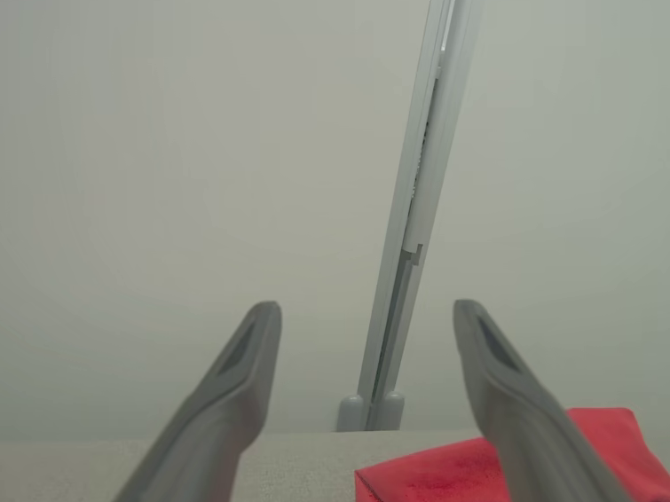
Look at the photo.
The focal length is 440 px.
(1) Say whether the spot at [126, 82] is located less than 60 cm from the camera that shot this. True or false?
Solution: true
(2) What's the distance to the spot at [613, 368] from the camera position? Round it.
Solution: 81 cm
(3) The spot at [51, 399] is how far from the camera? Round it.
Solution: 58 cm
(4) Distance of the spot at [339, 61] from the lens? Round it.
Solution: 56 cm
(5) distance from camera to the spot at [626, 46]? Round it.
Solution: 63 cm
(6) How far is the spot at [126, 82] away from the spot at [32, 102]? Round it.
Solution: 10 cm
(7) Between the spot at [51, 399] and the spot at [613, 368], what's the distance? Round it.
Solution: 95 cm
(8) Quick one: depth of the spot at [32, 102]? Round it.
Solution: 50 cm
